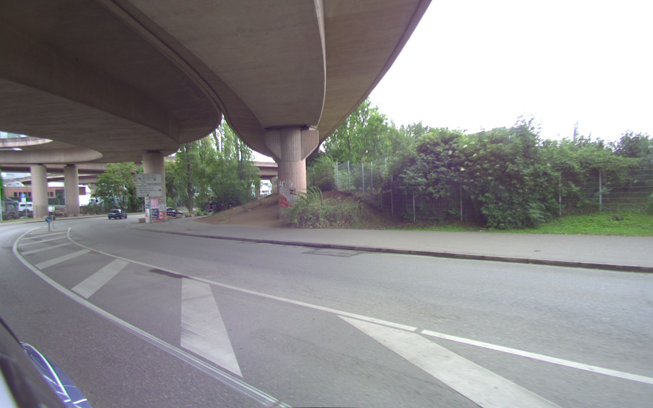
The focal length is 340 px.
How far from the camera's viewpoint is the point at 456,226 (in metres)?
15.0

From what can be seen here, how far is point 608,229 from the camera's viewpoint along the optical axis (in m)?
11.4

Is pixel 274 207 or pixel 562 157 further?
pixel 274 207

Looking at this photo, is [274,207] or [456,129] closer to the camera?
[456,129]

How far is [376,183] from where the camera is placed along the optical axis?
778 inches

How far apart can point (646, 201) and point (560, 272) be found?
9544 mm

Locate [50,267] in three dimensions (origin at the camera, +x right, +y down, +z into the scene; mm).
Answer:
(-7149, 1667, 8958)

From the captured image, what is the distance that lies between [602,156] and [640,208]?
2223 millimetres

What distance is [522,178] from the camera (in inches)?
519

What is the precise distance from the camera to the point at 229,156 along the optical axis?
242 feet

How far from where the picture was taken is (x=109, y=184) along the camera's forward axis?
69248 millimetres

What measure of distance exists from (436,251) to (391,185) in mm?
8833

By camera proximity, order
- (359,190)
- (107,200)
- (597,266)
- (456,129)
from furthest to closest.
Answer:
1. (107,200)
2. (359,190)
3. (456,129)
4. (597,266)

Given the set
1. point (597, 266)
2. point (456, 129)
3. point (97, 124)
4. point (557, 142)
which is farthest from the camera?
point (97, 124)

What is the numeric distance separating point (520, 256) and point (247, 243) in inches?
392

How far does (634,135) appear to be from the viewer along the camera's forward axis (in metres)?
13.2

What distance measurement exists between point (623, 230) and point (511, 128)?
552 cm

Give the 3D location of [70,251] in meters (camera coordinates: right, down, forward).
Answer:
(-9.47, 1.80, 12.82)

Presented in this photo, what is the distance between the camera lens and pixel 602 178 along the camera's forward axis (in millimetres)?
13033

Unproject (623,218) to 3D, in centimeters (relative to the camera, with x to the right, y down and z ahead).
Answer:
(1078, 53, 1212)

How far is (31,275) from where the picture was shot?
799cm

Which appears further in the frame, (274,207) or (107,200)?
(107,200)

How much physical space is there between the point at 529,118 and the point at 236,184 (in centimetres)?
3030
